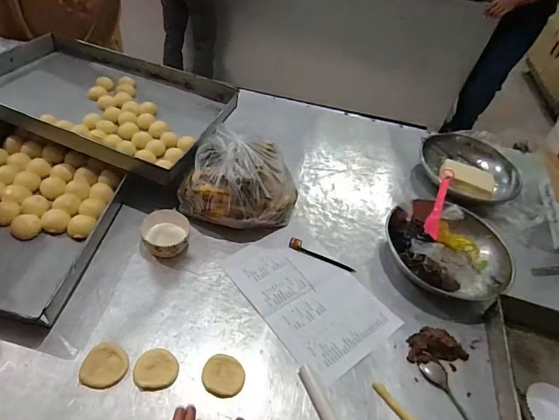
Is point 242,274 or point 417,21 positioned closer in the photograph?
point 242,274

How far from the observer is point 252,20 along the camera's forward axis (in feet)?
7.333

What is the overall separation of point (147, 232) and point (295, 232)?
1.005ft

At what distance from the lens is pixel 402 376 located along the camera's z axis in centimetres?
67.4

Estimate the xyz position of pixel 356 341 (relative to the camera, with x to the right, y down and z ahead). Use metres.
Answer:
(0.132, 0.228, 0.703)

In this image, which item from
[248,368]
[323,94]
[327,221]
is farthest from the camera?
[323,94]

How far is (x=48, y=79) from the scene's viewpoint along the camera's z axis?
102.6 centimetres

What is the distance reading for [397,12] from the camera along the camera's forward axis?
2.244m

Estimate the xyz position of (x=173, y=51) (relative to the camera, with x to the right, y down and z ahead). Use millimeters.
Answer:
(-596, -888, 2159)

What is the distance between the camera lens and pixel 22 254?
695 millimetres

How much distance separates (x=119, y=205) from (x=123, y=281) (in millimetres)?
186

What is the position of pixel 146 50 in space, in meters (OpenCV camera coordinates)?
(-0.731, -0.872, 2.096)

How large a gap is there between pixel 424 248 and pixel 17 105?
3.449ft

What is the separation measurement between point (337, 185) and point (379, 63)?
5.615 feet

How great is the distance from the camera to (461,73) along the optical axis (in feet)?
7.503

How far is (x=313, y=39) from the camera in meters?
2.381

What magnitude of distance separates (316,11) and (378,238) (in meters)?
1.851

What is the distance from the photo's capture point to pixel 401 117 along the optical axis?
2513mm

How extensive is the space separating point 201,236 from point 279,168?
0.215 meters

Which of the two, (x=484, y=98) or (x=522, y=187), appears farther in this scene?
(x=484, y=98)

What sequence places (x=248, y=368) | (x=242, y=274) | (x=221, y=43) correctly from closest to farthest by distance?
(x=248, y=368)
(x=242, y=274)
(x=221, y=43)

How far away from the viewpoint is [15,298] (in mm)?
618
